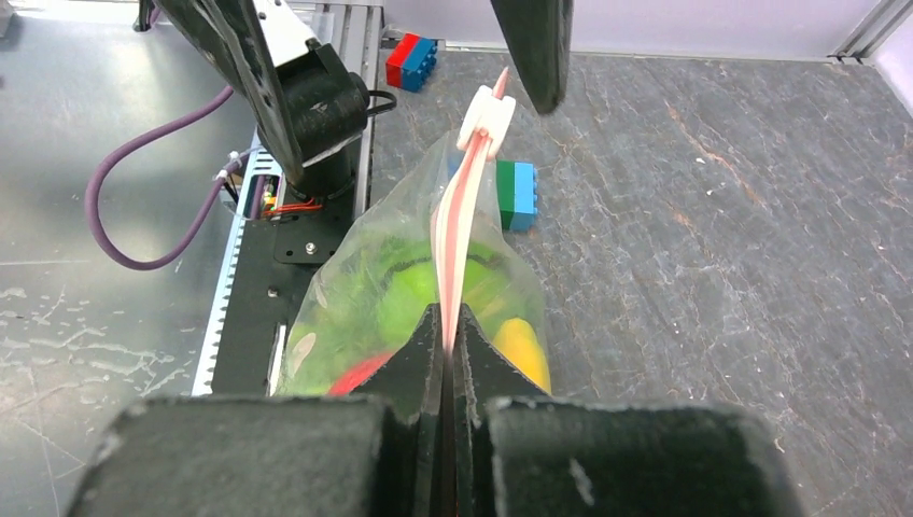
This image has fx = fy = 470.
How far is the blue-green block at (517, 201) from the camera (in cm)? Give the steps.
Physical size ≈ 7.3 cm
Edge pixels: (516, 161), (518, 231)
Size in the image = √((518 - 516)² + (231 - 161)²) = 70 px
Depth = focal length · physical size / size in the image = 470 · 7.3 / 70 = 49.0 cm
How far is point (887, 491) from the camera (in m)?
0.376
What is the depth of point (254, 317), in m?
0.406
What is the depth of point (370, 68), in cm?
58.1
